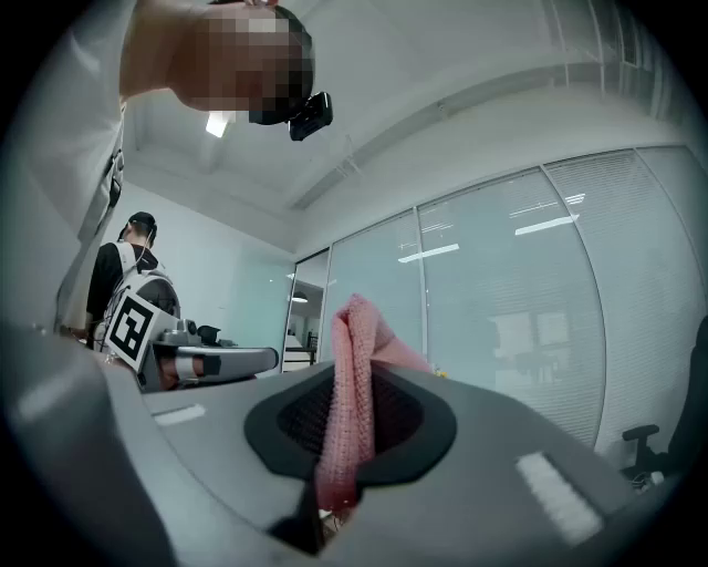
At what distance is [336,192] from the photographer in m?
2.321

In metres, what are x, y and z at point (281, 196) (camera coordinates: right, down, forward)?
(-1.289, -1.407, 2.579)

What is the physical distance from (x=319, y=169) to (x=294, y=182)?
58.2cm

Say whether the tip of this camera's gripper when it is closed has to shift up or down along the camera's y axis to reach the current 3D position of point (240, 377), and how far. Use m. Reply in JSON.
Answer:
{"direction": "down", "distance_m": 0.047}

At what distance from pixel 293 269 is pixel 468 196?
240.7cm

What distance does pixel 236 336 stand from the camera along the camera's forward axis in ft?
5.937

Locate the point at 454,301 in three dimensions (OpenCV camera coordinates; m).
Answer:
(0.620, 0.151, 0.960)

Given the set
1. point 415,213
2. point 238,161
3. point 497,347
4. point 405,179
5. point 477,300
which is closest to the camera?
point 497,347

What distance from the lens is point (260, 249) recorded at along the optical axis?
2.211 m

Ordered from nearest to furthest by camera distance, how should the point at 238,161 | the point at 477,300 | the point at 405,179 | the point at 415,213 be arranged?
1. the point at 477,300
2. the point at 415,213
3. the point at 405,179
4. the point at 238,161

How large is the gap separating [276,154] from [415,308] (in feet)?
8.741

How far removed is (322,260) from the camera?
2.177 meters

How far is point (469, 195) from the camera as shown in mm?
1060

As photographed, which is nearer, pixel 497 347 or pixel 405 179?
pixel 497 347

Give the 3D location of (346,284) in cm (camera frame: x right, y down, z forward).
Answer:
(-9.2, 6.1, 165.0)

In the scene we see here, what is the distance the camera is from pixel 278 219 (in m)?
2.480

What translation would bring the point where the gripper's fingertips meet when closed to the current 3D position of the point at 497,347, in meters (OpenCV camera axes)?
(0.786, 0.330, 0.611)

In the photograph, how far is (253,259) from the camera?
2130mm

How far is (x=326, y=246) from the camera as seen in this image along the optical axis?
80.90 inches

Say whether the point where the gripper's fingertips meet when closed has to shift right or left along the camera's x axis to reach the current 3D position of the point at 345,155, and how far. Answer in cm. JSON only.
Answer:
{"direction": "left", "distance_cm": 12.5}

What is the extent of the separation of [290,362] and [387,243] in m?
2.273

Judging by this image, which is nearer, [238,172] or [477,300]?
[477,300]

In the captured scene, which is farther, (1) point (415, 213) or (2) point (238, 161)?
(2) point (238, 161)

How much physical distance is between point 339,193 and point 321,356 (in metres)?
2.146

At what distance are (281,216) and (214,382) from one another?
2874 mm

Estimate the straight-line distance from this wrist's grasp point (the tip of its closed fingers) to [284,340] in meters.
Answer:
2.509

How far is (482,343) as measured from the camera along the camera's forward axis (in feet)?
2.551
